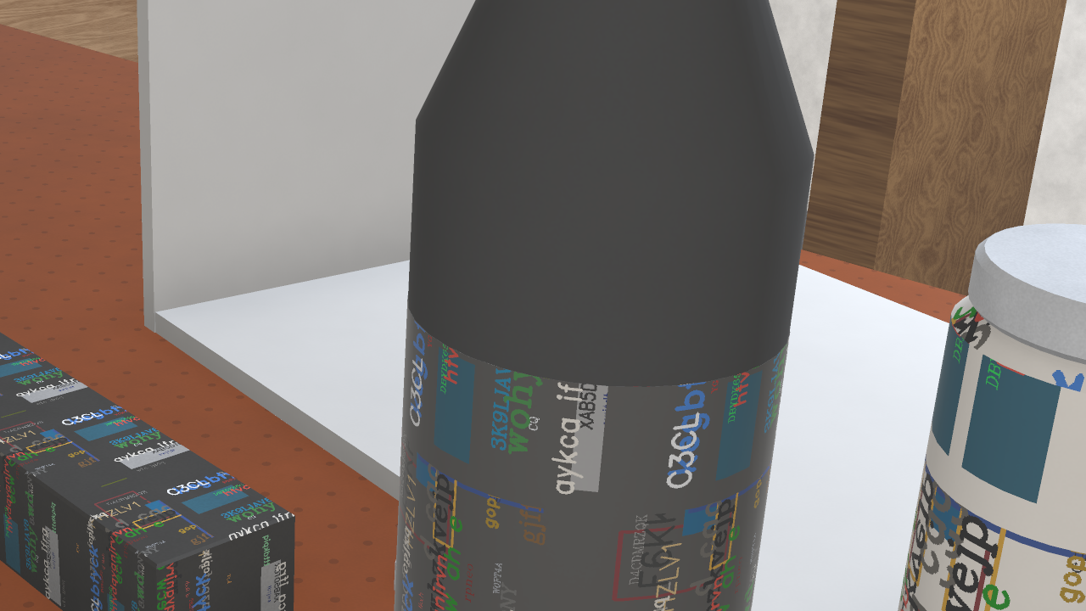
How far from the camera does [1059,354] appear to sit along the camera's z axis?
0.371m

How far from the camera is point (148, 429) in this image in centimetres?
48.9

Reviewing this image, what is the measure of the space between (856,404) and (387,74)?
0.837 ft

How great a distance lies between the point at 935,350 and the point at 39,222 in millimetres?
443

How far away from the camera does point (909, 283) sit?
79.0cm

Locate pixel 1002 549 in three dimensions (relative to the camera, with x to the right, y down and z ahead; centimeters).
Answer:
(11.5, 6.1, 38.8)

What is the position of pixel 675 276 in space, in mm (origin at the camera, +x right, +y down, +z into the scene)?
(23, -5, 268)

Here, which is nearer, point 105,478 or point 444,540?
point 444,540

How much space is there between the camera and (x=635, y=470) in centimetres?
28.0

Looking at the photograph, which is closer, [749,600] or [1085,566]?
[749,600]

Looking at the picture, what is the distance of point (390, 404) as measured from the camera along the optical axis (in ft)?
1.934

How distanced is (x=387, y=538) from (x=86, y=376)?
0.563ft

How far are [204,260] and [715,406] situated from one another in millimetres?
425

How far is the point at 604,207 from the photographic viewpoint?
26.2 centimetres

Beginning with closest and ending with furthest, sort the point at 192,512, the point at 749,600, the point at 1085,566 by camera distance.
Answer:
the point at 749,600 → the point at 1085,566 → the point at 192,512

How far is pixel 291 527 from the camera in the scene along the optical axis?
447mm

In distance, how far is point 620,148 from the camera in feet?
0.856

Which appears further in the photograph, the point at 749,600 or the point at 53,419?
the point at 53,419

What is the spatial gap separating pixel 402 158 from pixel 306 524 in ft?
0.807

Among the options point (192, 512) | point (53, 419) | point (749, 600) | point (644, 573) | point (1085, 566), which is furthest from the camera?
point (53, 419)

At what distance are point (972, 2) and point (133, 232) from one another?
45.22 inches

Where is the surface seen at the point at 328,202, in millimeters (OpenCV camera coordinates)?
(-97, -47, 699)

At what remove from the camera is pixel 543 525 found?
285 millimetres
